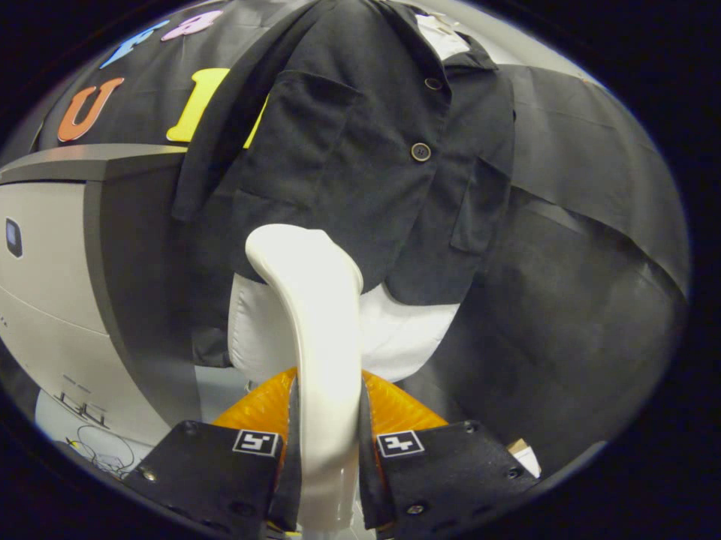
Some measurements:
camera depth of the steamer at pixel (313, 314): 121 millimetres
the sleeve at pixel (224, 120) distance to camera: 179 millimetres
the shirt at pixel (366, 172) camera range: 213 millimetres
